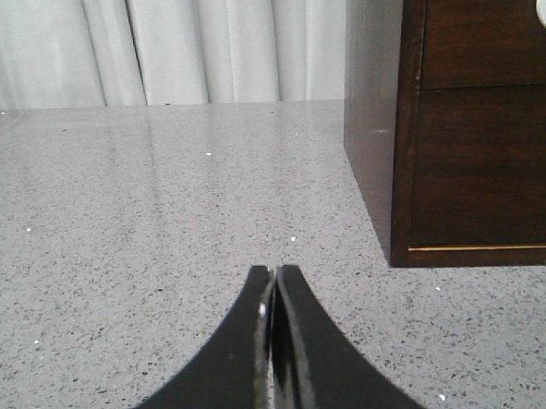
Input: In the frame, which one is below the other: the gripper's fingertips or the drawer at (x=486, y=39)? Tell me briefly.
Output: In the frame, the gripper's fingertips are below the drawer at (x=486, y=39).
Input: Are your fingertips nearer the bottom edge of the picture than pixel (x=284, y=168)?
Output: Yes.
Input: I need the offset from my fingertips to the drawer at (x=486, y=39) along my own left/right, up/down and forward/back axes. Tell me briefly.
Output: About 11.5cm to the right, 5.1cm up and 15.4cm forward.
